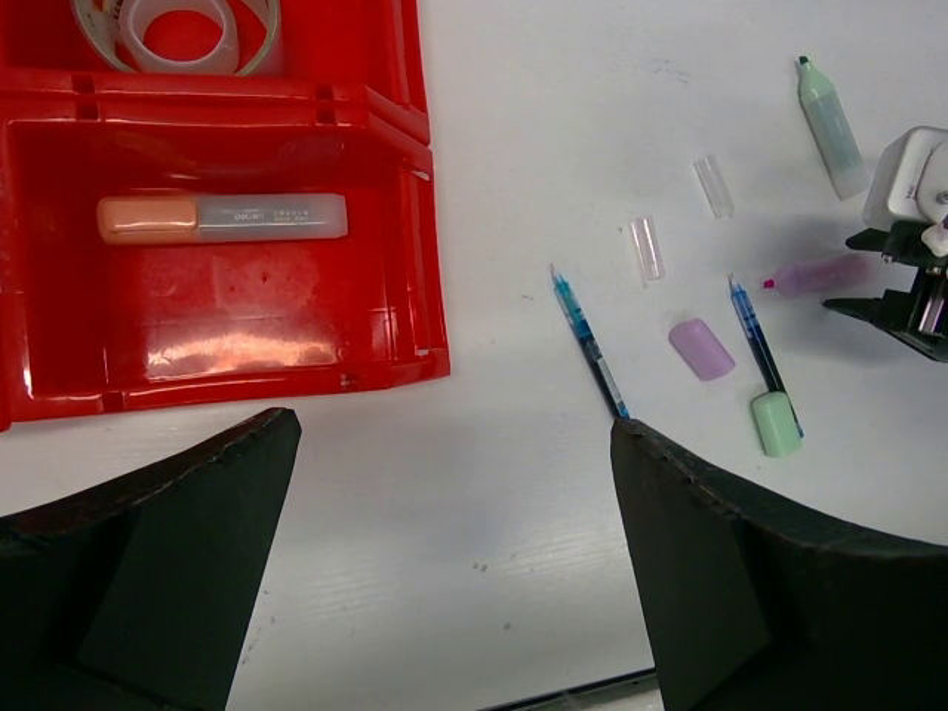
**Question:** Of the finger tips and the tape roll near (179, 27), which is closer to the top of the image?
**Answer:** The tape roll near (179, 27) is closer to the top edge than the finger tips.

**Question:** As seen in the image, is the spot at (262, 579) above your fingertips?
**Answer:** No.

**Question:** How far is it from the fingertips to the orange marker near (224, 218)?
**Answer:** The gap is 19.9 centimetres.

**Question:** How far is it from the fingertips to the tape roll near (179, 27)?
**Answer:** The gap is 27.5 centimetres.

